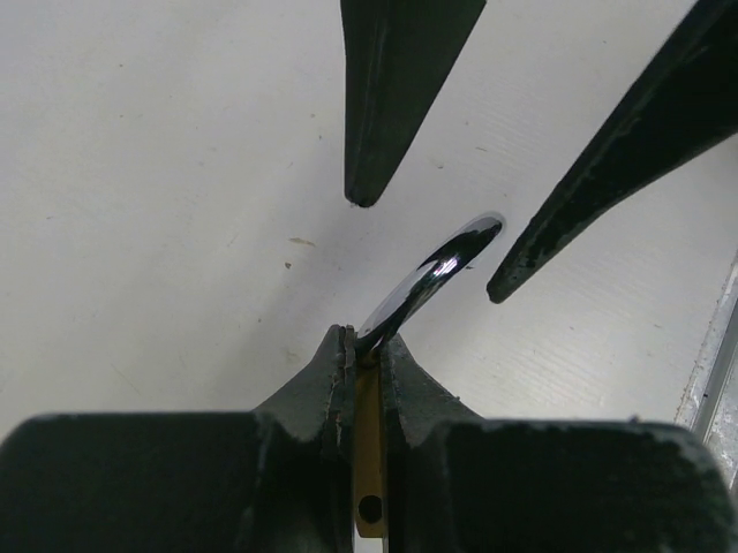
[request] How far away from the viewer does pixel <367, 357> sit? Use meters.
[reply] 0.115m
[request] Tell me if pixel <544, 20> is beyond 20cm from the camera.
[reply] yes
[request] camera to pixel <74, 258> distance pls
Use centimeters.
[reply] 26.1cm
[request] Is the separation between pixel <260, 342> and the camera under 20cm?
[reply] no
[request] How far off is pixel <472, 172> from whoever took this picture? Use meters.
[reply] 0.283m
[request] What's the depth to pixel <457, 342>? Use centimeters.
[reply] 25.5cm
